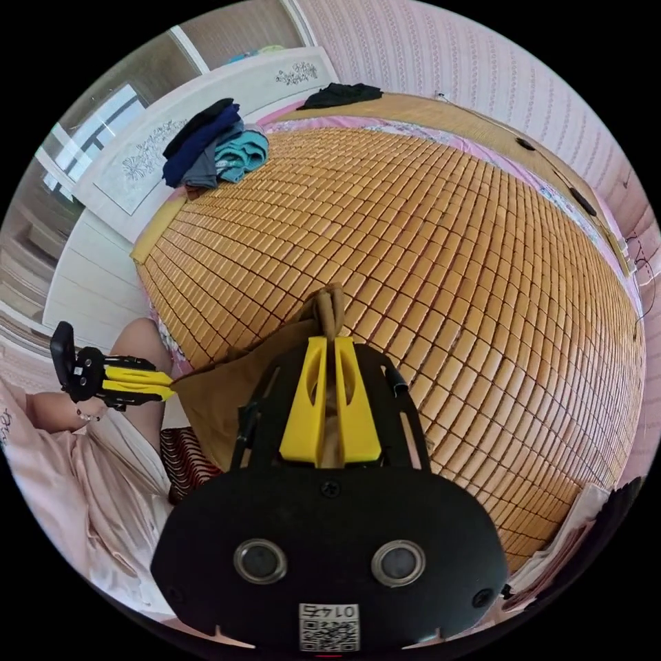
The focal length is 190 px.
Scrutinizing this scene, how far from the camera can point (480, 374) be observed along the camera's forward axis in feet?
0.620

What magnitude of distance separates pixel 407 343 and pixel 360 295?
0.287 ft

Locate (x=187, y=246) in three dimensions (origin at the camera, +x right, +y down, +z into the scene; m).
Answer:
(-0.364, -0.232, 0.391)

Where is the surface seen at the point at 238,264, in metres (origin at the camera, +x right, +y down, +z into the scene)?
(-0.164, -0.130, 0.319)

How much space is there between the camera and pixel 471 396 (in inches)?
7.30

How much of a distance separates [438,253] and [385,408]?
268mm

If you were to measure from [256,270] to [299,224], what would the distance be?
11.4 cm

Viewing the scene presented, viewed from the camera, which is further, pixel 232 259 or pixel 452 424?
pixel 232 259

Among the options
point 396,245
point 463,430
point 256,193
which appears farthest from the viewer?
point 256,193

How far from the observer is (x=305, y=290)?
0.894 feet

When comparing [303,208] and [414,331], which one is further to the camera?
[303,208]

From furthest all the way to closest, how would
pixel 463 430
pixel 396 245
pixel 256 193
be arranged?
pixel 256 193 > pixel 396 245 > pixel 463 430

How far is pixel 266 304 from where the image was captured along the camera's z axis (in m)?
0.279

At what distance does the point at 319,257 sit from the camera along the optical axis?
28.2 centimetres

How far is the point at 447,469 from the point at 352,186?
48.6cm

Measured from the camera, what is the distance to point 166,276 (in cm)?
38.3

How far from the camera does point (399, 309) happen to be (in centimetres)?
23.3

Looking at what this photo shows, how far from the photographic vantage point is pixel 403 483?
43 millimetres

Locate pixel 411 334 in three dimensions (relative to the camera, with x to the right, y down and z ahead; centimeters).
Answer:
(10.1, -0.2, 22.2)

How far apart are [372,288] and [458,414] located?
7.50 inches

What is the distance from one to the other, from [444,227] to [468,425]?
29.2cm

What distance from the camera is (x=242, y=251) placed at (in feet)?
1.071

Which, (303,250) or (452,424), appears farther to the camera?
(303,250)
